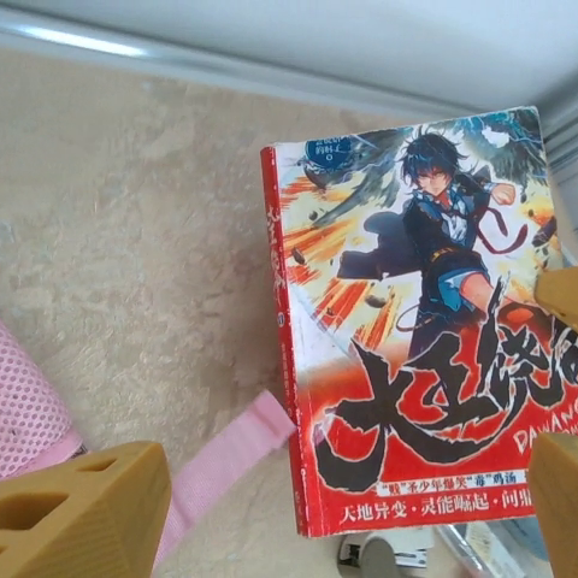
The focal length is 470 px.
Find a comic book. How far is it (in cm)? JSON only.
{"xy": [426, 367], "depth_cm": 23.0}
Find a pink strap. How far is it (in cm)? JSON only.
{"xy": [261, 430], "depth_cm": 23.0}
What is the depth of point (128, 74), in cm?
32.2
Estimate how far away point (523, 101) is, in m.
0.692
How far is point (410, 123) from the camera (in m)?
0.493
